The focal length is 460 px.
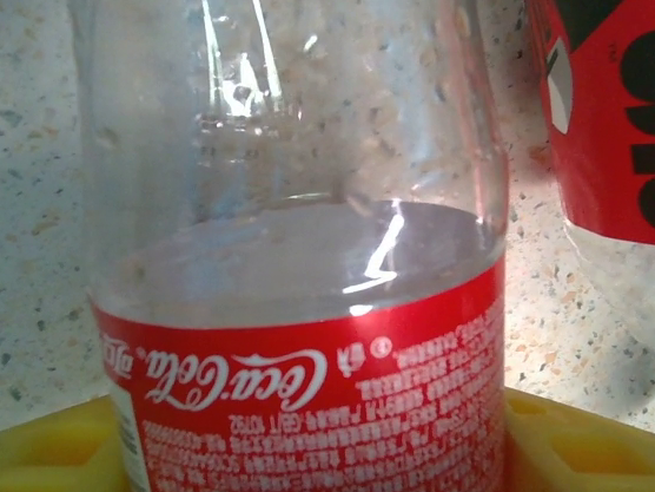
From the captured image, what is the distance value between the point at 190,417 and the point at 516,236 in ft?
0.323

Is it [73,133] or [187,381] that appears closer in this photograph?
[187,381]

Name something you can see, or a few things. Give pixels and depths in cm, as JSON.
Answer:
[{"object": "red-labelled bottle", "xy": [303, 309], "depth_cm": 4.9}]

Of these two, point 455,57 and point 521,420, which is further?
point 455,57

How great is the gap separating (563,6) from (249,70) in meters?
0.059

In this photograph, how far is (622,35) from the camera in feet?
0.225

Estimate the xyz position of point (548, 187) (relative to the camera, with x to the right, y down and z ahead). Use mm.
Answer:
(58, -16, 121)

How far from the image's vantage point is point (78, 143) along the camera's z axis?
9.0cm

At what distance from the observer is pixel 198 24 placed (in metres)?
0.091

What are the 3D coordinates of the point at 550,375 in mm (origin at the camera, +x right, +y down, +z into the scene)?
(66, 38, 135)

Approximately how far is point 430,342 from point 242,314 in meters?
0.021

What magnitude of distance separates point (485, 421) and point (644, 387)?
0.119 m

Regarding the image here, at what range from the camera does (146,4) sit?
0.288 ft

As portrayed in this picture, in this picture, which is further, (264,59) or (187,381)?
(264,59)

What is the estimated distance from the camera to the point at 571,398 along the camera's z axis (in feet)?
0.456

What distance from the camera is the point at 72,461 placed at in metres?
0.072

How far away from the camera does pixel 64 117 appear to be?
0.088 metres

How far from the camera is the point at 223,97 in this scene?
0.095 metres
